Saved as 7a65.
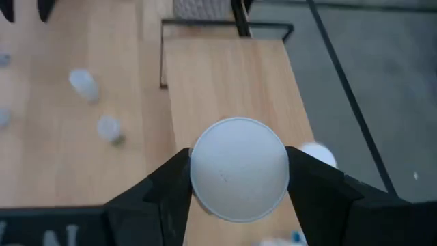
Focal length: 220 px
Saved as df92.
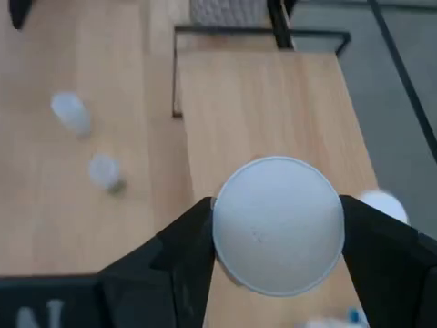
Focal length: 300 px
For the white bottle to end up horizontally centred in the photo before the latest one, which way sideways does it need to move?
right
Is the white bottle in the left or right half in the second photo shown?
left
